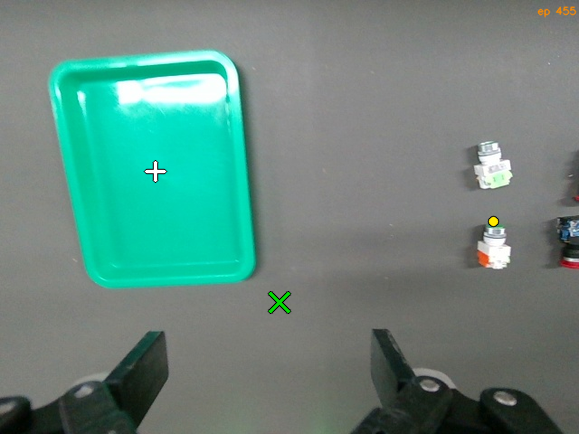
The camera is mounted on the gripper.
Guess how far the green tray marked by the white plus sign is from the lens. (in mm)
Approximately 530 millimeters

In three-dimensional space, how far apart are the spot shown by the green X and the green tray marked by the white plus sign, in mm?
Approximately 283 millimeters

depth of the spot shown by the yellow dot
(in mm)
Approximately 533 millimeters

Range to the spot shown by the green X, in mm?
Approximately 573 millimeters

